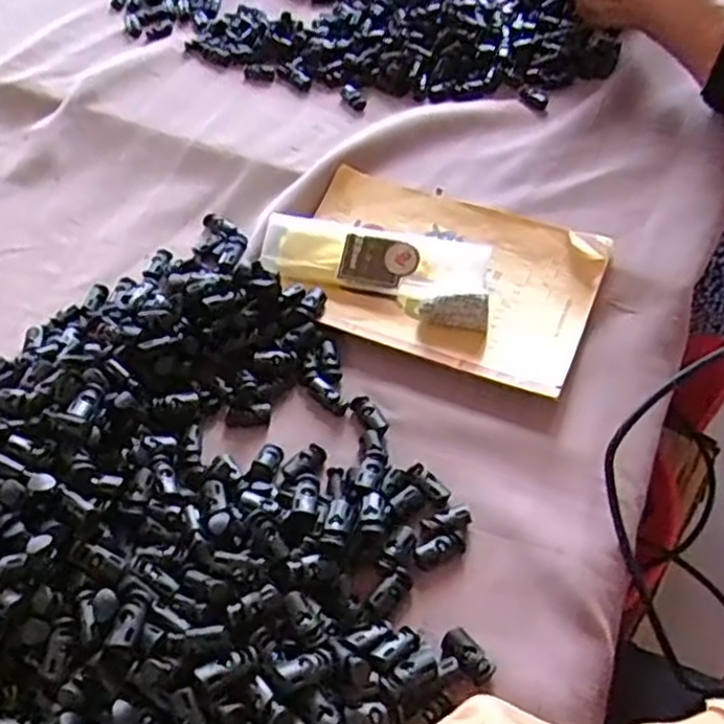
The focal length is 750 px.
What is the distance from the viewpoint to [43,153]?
0.608 meters

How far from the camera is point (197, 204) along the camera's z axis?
0.580m

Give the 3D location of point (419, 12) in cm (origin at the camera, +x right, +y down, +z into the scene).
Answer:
(5.2, -32.3, 69.4)

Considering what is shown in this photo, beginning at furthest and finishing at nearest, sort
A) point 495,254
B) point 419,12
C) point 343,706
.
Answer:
point 419,12 → point 495,254 → point 343,706

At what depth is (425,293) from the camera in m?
0.506

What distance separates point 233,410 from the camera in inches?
17.73

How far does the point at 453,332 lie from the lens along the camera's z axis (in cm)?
48.8

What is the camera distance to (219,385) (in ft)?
1.490

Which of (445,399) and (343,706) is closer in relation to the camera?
(343,706)

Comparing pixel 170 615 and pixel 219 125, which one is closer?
pixel 170 615

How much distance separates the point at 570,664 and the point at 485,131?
432mm

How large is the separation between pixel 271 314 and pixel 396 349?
8.3 cm

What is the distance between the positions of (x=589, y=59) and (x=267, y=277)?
1.446ft

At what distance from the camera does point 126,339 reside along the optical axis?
442 mm

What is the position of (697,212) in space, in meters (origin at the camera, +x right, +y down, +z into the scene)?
(0.244, -0.109, 0.561)

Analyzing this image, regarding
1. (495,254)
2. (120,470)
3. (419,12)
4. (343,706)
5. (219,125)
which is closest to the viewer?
(343,706)

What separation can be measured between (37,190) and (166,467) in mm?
310

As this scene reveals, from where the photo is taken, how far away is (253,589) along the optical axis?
344 mm

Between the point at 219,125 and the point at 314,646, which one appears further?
the point at 219,125

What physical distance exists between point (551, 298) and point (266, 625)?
297 millimetres

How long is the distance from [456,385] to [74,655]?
26.1 centimetres

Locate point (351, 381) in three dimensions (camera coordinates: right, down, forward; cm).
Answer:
(-0.7, 1.2, 47.2)

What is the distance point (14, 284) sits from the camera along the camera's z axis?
0.522 m
